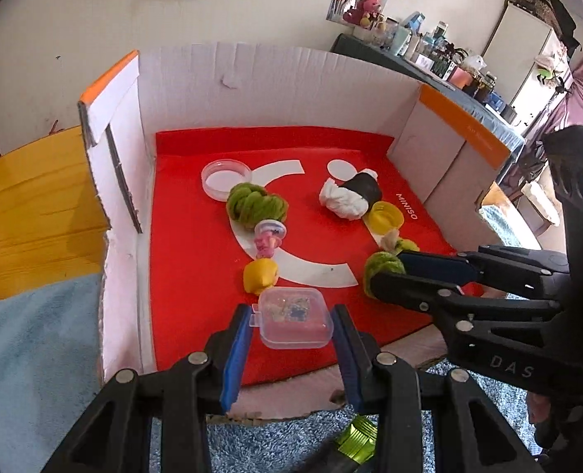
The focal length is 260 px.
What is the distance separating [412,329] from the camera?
0.496ft

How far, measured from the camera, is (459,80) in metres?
0.984

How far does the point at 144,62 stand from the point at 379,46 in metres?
1.183

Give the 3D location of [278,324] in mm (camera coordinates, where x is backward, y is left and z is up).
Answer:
(-106, 6, -38)

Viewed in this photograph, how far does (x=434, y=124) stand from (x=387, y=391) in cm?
25.4

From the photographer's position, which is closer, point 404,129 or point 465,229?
point 465,229

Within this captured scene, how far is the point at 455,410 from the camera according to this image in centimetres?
4.8

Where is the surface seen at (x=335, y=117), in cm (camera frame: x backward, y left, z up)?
(-23.5, -4.4, 12.1)

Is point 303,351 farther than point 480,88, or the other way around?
point 480,88

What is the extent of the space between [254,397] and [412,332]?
113mm

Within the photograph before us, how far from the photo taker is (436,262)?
0.471ft

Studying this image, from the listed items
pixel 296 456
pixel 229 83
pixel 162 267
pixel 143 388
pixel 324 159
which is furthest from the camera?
pixel 324 159

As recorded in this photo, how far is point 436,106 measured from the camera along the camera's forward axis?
205mm

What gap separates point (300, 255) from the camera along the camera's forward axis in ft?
0.574

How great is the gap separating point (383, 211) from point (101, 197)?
210 millimetres

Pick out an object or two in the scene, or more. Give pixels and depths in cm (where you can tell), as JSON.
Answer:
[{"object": "blue towel", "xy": [31, 341]}, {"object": "small clear plastic case", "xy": [293, 318]}, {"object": "pink figurine", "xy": [269, 238], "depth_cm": 15.8}, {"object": "cardboard box", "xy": [275, 72], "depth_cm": 18.3}, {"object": "green fuzzy ball", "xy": [256, 205], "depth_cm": 16.5}]

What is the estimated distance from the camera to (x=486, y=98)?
997mm

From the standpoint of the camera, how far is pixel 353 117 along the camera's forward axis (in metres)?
0.239
